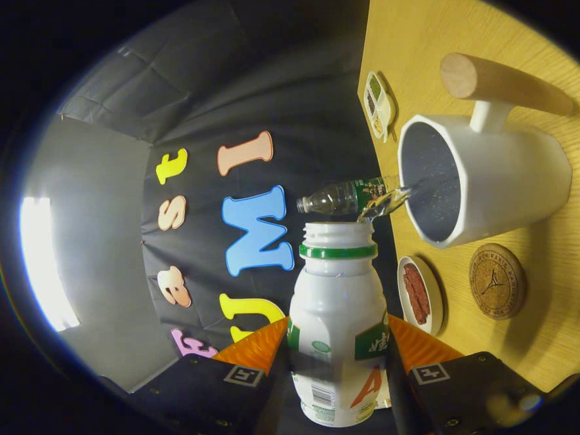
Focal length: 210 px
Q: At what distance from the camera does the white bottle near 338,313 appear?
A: 0.087 metres.
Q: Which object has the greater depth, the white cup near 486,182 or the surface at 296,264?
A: The surface at 296,264, it's more distant.
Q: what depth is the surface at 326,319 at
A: The surface at 326,319 sits about 0.087 metres away.
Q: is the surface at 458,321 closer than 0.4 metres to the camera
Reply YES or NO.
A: YES
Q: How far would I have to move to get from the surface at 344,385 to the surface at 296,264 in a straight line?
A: They're about 0.665 metres apart.
